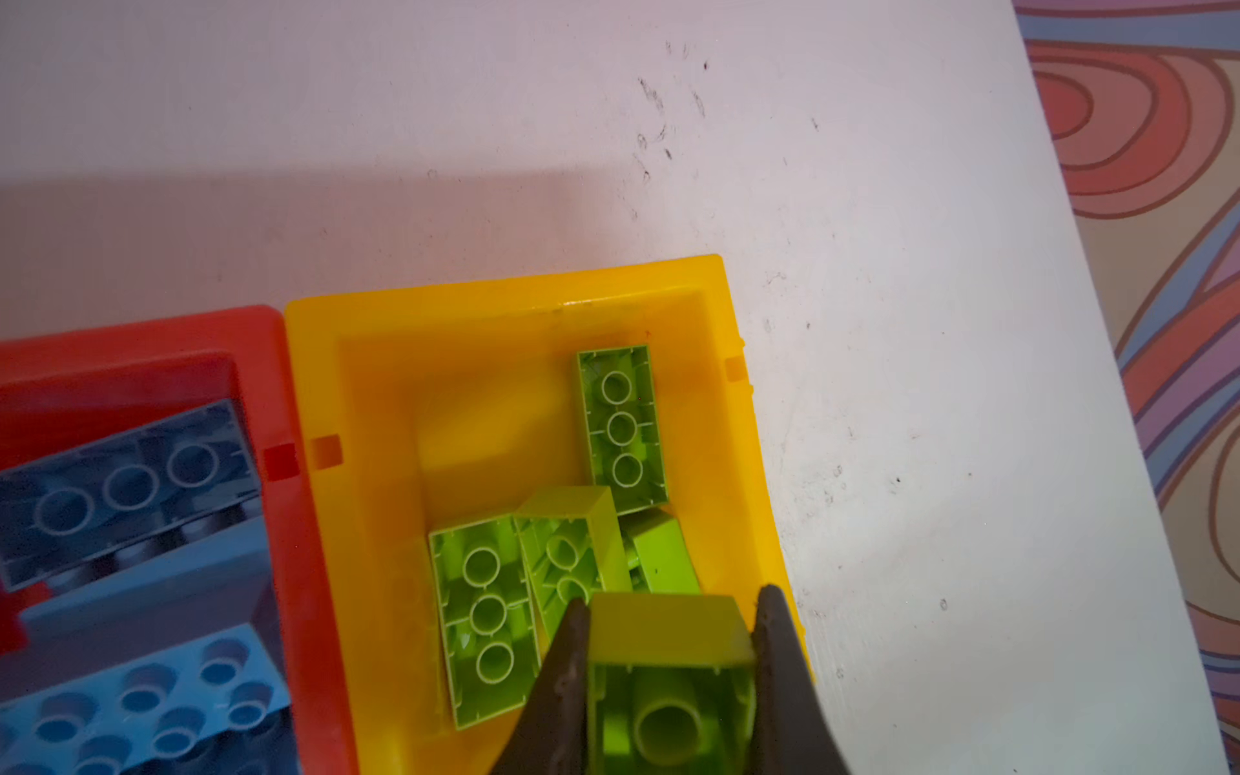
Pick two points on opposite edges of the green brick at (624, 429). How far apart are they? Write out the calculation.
Physical size ≈ 3.0 cm
Endpoints: (587, 435), (657, 425)
Apparent size = √((657 - 587)² + (435 - 425)²) = 71 px
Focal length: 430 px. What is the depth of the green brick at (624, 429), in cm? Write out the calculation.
Depth = focal length × physical size / apparent size = 430 × 3.0 / 71 = 18.2 cm
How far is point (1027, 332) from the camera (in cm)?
29.0
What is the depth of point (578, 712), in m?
0.065
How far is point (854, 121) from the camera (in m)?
0.262
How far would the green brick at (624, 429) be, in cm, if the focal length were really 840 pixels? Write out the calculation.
Depth = focal length × physical size / apparent size = 840 × 3.0 / 71 = 35.5 cm
